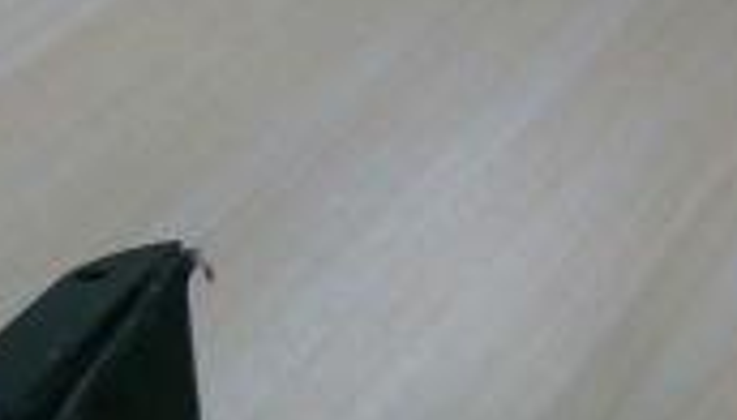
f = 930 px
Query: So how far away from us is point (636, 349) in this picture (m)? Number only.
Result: 0.144
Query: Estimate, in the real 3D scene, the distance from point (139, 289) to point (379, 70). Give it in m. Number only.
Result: 0.099
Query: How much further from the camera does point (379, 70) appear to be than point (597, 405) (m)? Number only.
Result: 0.039
